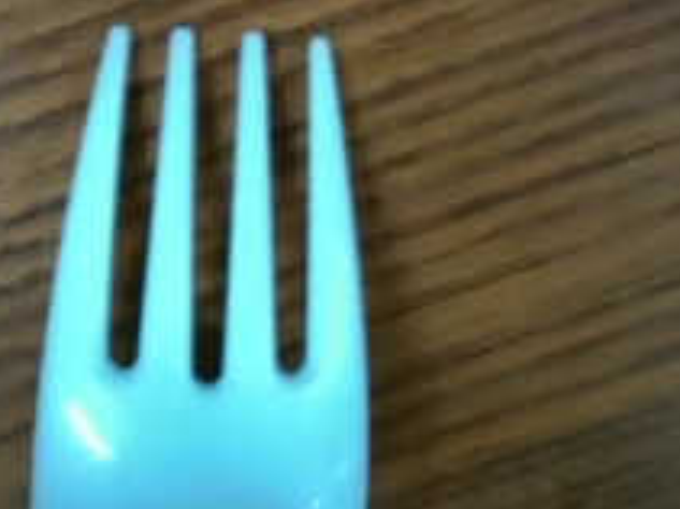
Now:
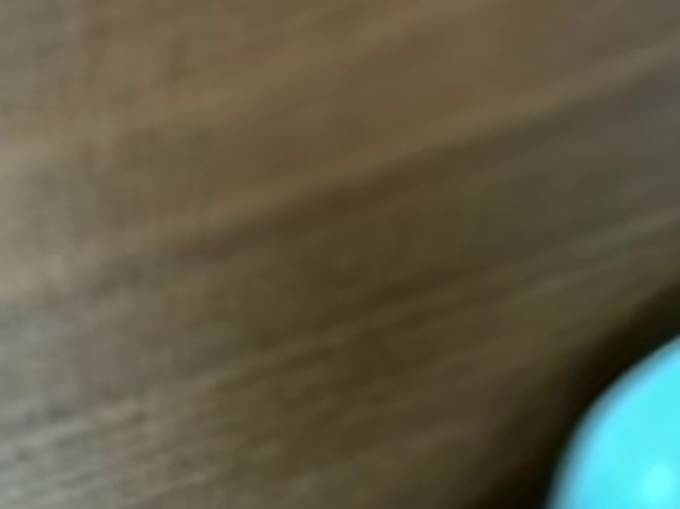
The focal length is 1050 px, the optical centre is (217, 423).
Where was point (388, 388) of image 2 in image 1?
out of view
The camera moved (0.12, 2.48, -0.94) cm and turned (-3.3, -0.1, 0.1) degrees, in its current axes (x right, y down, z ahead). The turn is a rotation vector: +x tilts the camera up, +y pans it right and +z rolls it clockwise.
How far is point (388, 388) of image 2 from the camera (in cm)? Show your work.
Same point in image 1: out of view, so can't triangulate
Estimated depth ≈ 11.2 cm
